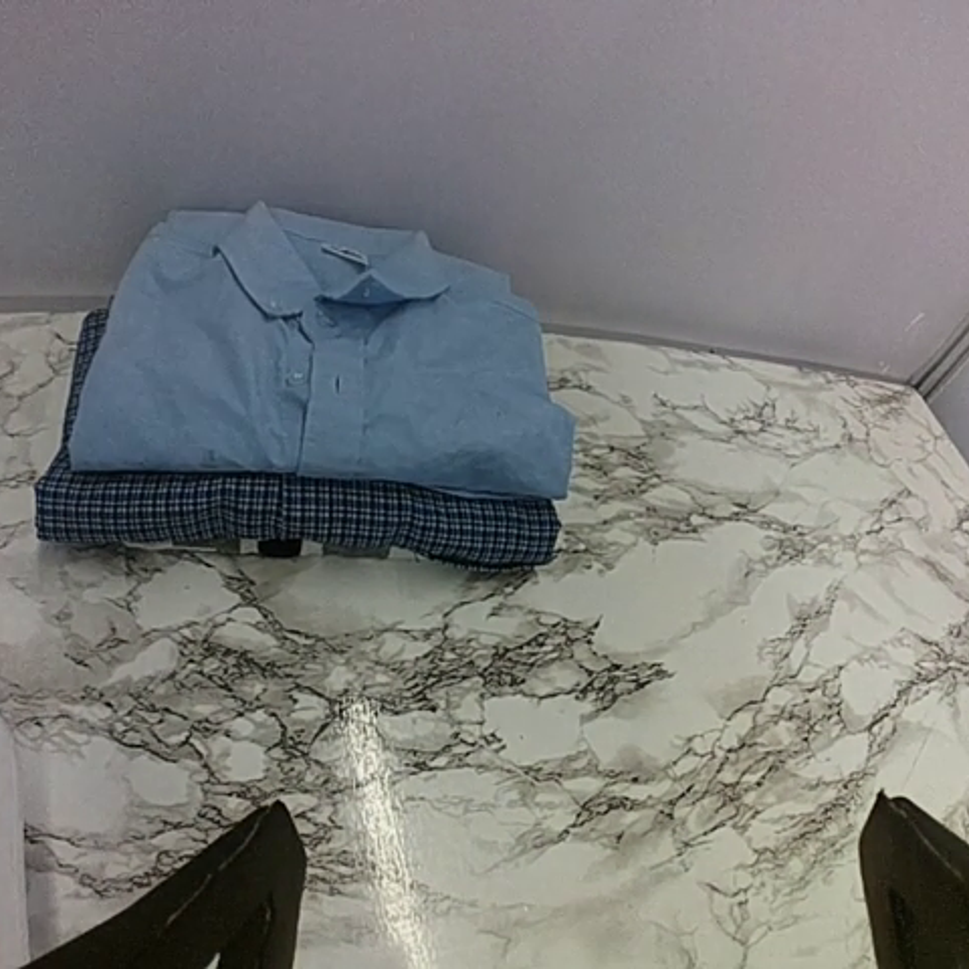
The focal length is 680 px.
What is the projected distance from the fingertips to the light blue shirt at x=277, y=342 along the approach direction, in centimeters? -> Approximately 28.0 centimeters
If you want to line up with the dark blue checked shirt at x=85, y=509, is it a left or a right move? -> Left
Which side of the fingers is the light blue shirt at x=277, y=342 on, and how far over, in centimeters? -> 16.3 centimeters to the left
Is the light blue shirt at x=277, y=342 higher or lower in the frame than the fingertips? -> Higher
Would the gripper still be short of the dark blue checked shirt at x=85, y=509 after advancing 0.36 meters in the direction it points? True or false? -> False
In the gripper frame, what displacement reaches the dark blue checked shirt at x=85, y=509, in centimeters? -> 24.6 centimeters to the left, 3.4 centimeters down, 18.9 centimeters forward
